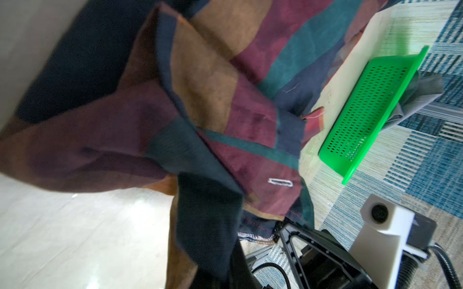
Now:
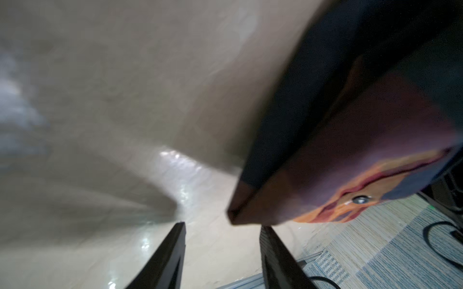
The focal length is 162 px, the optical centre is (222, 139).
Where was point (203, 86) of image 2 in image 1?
out of view
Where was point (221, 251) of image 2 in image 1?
[109, 252]
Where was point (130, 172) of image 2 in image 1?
out of view
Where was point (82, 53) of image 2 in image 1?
out of view
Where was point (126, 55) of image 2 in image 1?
out of view
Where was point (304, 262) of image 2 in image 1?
[253, 258]
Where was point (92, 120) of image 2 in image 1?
out of view
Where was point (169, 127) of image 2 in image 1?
out of view
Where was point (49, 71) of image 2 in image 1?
out of view
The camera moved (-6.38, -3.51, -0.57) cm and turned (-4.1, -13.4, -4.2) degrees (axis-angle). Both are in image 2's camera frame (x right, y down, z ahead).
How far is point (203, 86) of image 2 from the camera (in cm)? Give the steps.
Same point in image 1: out of view, so can't triangulate
Depth ≈ 6.7 cm
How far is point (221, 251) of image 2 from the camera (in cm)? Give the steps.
Same point in image 1: (109, 252)
Lens distortion: small, but non-square pixels can throw off triangulation
Depth ≈ 16.2 cm
